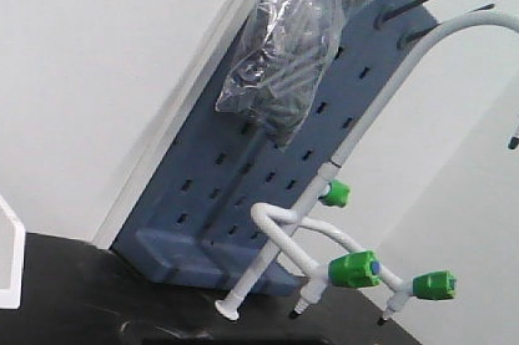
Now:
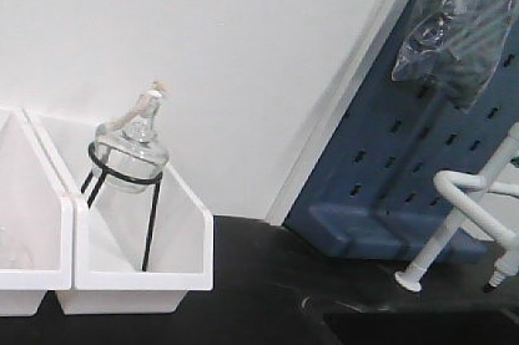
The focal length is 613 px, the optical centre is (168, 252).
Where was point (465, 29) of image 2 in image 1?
[283, 70]
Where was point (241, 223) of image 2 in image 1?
[65, 244]
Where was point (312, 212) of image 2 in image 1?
[139, 237]
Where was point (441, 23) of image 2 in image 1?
[261, 60]
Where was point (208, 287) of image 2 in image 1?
[15, 305]
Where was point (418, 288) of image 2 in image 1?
[236, 316]
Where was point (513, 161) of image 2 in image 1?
[320, 198]
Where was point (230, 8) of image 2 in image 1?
[57, 15]
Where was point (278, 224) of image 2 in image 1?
[106, 248]
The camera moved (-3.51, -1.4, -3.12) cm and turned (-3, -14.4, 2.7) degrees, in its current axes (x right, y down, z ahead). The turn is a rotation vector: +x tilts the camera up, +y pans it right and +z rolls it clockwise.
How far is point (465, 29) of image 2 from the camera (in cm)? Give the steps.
Match in image 1: (283, 70)
Lens distortion: small
With the camera's turn undone = (283, 70) rotated by (3, 14.4, -2.7) degrees = (447, 8)
Disparity in y = 8 - 29 = -21 px
Pixels from centre = 8 - 252 = -244 px
Depth = (focal length · move down - pixels from centre · move ahead) / disparity = (613 · (-1.4) - (-244) · (-3.12)) / (-21) = (-858.2 - 761.28) / (-21) = -1619.48 / (-21) = 77.1 cm
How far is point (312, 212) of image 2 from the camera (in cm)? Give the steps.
Match in image 1: (139, 237)
Lens distortion: small
With the camera's turn undone = (139, 237) rotated by (3, 14.4, -2.7) degrees = (293, 202)
Disparity in x = 293 - 312 = -19 px
Pixels from centre = 293 - 168 = 125 px
Depth = (focal length · move right - pixels from centre · move ahead) / disparity = (613 · (-3.51) - 125 · (-3.12)) / (-19) = (-2151.63 - (-390)) / (-19) = -1761.63 / (-19) = 92.7 cm
